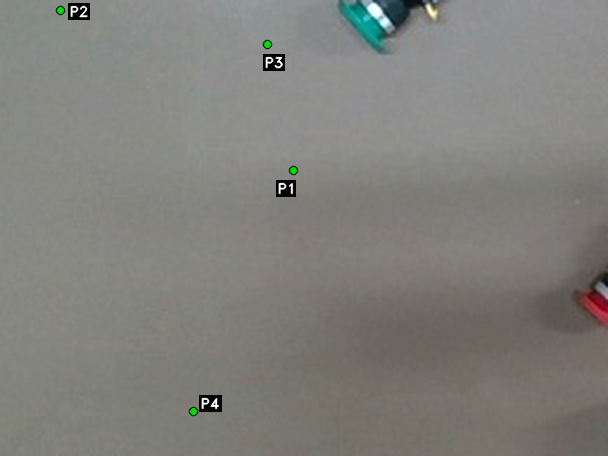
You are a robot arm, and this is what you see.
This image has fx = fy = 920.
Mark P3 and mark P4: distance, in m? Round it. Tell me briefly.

About 0.24 meters, straight-line.

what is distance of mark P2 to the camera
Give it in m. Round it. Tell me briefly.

0.57 meters from the camera.

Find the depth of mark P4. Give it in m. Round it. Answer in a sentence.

The camera is 0.62 meters from mark P4.

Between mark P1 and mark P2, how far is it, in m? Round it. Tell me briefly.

Looks like 0.17 meters.

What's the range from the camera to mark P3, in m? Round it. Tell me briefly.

Around 0.56 meters.

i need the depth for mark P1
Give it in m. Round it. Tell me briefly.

Around 0.57 meters.

